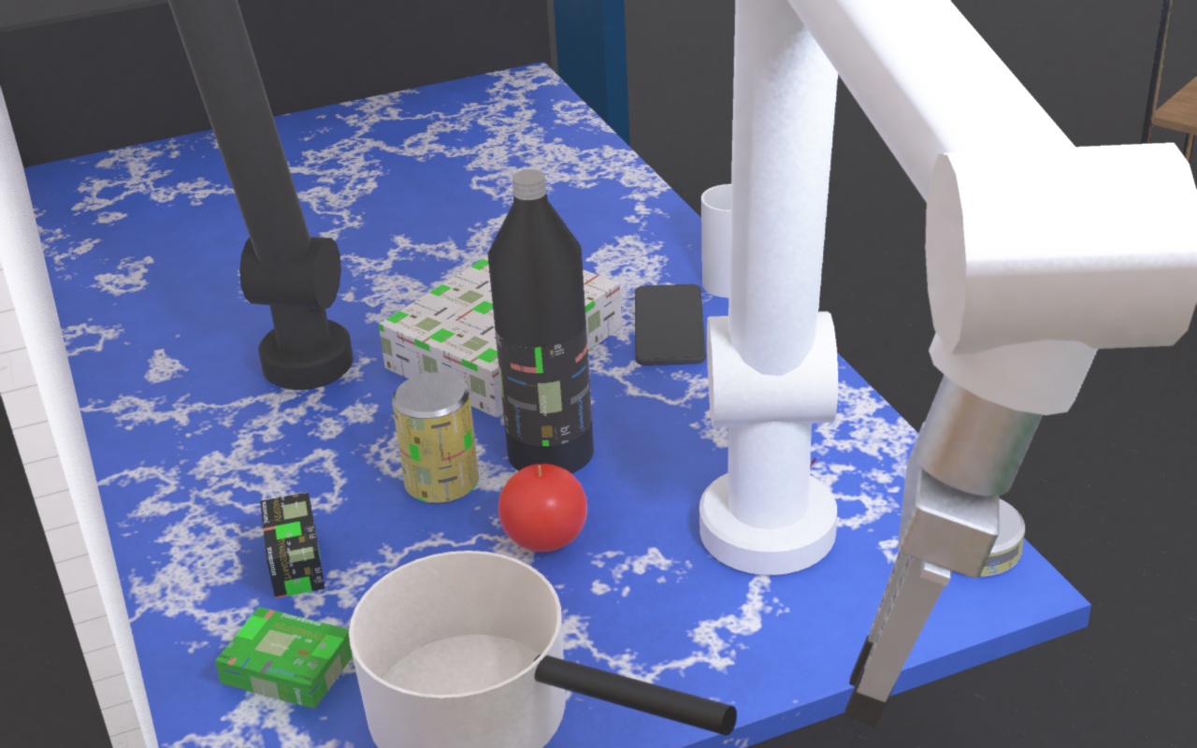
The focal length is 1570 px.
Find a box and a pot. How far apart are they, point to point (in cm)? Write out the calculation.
Box: pixel (285, 657), depth ≈ 132.4 cm
Pot: pixel (479, 646), depth ≈ 135.9 cm
Difference across the image ≈ 16.1 cm
Depth difference = 135.9 − 132.4 = 3.5 cm
Straight-line distance = √(difference across the image² + depth difference²) = √(16.1² + 3.5²) = 16.5 cm
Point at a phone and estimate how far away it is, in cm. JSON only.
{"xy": [669, 324], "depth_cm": 176.8}
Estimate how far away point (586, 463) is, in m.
1.573
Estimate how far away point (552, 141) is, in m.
2.194
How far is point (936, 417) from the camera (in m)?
0.782
